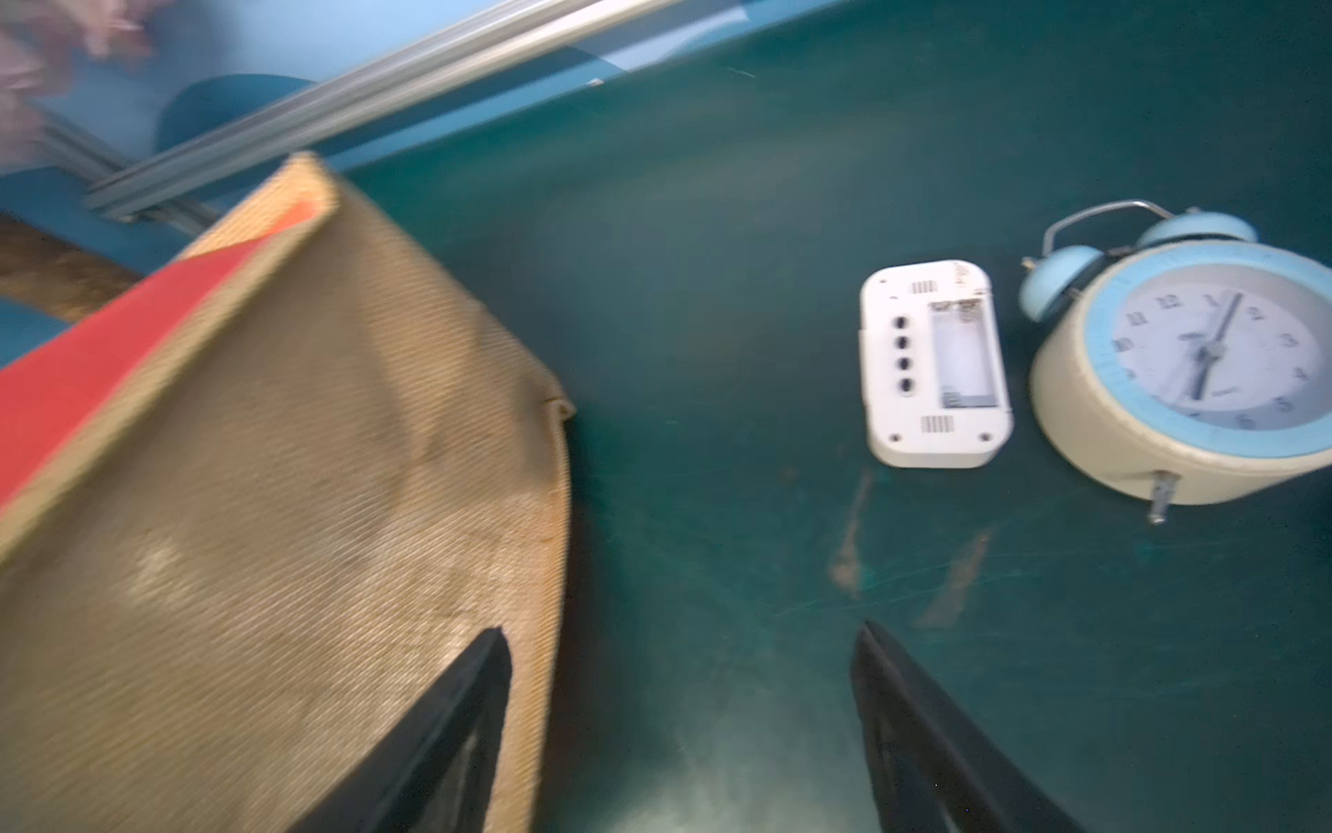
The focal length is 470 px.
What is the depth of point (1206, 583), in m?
0.178
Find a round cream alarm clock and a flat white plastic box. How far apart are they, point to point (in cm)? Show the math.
Round cream alarm clock: pixel (1189, 375), depth ≈ 16.4 cm
Flat white plastic box: pixel (936, 363), depth ≈ 21.0 cm
Difference in the image plane ≈ 6.3 cm
Depth difference = 21.0 − 16.4 = 4.6 cm
Total distance = √(difference in the image plane² + depth difference²) = √(6.3² + 4.6²) = 7.8 cm
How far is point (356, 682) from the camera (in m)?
0.156
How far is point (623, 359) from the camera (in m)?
0.313
